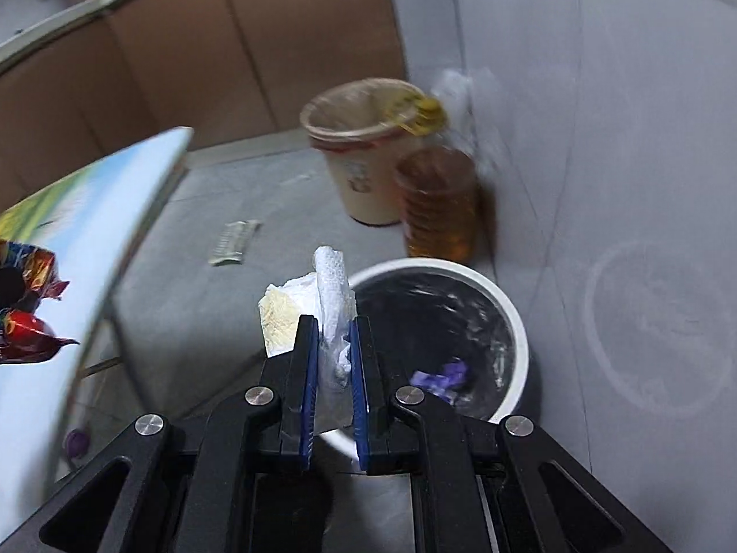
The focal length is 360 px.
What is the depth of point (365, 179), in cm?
74.9
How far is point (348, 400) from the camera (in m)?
0.113
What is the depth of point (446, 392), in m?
0.469
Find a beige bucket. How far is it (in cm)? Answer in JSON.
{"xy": [352, 119], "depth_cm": 85.4}
